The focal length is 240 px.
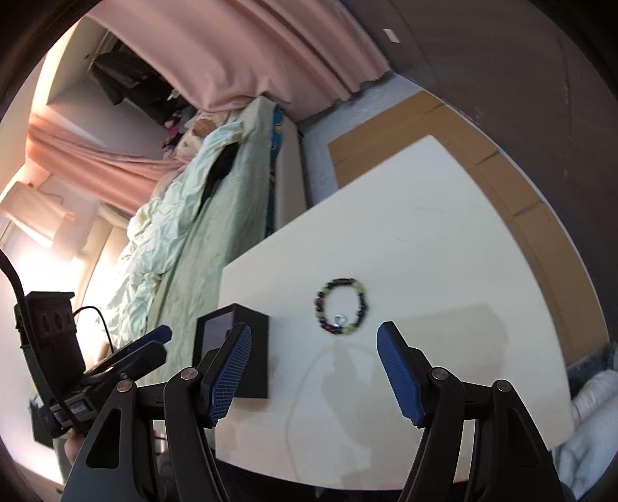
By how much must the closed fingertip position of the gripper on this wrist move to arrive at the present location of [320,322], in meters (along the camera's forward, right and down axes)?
(0.131, 0.007, 0.026)

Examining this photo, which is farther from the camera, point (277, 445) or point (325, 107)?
point (325, 107)

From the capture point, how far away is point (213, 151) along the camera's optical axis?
0.761m

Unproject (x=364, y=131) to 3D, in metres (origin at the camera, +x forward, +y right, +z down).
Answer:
(1.123, 0.282, -0.727)

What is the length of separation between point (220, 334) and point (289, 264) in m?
0.161

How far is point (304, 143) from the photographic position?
1.479 m

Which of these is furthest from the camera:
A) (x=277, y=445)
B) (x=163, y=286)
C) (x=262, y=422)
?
(x=163, y=286)

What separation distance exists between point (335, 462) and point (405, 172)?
13.10 inches

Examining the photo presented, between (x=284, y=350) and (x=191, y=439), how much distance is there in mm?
241

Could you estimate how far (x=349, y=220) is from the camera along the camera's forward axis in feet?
0.968

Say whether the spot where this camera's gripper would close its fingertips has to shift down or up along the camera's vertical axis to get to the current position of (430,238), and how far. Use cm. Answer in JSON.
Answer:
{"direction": "up", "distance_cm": 6.3}

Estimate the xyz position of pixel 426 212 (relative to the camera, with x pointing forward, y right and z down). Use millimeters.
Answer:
(224, 120, -55)

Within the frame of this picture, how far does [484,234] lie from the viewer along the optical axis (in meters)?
0.172

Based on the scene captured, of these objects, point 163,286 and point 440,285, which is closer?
point 440,285

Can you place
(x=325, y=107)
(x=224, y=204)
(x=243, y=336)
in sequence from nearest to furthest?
1. (x=243, y=336)
2. (x=224, y=204)
3. (x=325, y=107)

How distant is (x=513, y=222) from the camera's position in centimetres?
49.1

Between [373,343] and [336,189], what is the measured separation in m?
0.958

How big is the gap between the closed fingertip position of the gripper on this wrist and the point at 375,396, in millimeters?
113

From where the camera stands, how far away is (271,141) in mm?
989

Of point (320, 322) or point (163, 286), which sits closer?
point (320, 322)

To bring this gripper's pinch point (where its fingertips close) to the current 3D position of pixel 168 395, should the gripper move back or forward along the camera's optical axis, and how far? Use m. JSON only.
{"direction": "back", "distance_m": 0.069}

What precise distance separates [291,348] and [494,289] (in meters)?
0.226

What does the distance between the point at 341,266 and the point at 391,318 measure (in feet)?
0.298

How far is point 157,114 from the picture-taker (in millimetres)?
1508

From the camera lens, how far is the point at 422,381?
0.070m

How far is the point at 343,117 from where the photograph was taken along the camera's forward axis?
4.353 ft

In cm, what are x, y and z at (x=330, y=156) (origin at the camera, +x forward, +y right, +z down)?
(122.2, 9.8, -61.0)
